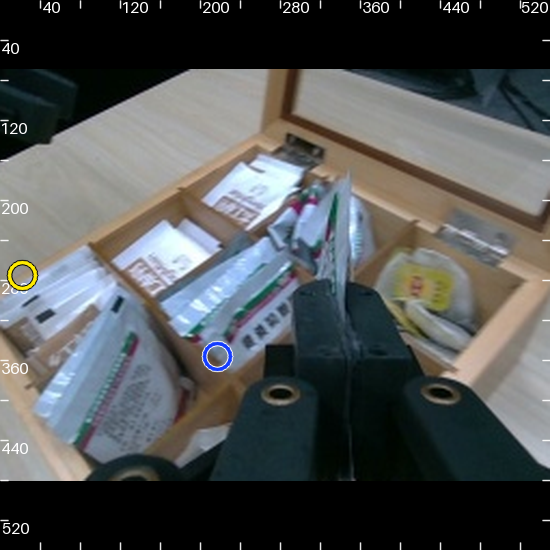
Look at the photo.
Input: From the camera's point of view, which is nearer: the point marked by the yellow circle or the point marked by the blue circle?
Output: point marked by the blue circle
